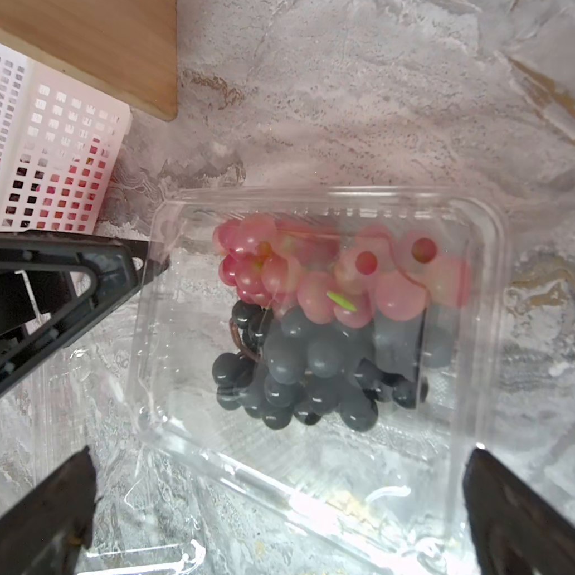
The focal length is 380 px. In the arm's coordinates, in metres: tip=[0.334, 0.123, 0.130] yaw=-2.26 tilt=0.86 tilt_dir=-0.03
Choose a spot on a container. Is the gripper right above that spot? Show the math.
Container: at (368, 489)
Spot straight below the gripper: (413, 403)
Error right in the image ~ -0.028 m
Error up in the image ~ -0.044 m
Image right, in the arm's axes = (cos(yaw), sin(yaw)) = (cos(-2.26), sin(-2.26)) = (-0.636, -0.772)
Image up, in the arm's axes = (-sin(yaw), cos(yaw)) = (0.772, -0.636)
Move = error right * image right + error up * image up = -0.028 * (-0.636, -0.772) + (-0.044) * (0.772, -0.636) = (-0.016, 0.050) m
New position = tip + move = (0.334, 0.123) + (-0.016, 0.050) = (0.318, 0.173) m
Distance to move = sqrt((-0.016)**2 + 0.050**2) = 0.052 m
Lined up (within 0.02 m)? 0.052 >= 0.02, so no
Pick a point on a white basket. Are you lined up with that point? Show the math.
White basket: at (55, 124)
Spot straight below the gripper: (413, 403)
Error right in the image ~ -0.250 m
Error up in the image ~ 0.188 m
Image right, in the arm's axes = (cos(yaw), sin(yaw)) = (cos(-2.26), sin(-2.26)) = (-0.636, -0.772)
Image up, in the arm's axes = (-sin(yaw), cos(yaw)) = (0.772, -0.636)
Move = error right * image right + error up * image up = -0.250 * (-0.636, -0.772) + 0.188 * (0.772, -0.636) = (0.304, 0.073) m
New position = tip + move = (0.334, 0.123) + (0.304, 0.073) = (0.638, 0.196) m
Distance to move = sqrt(0.304**2 + 0.073**2) = 0.313 m
Lined up (within 0.02 m)? 0.313 >= 0.02, so no
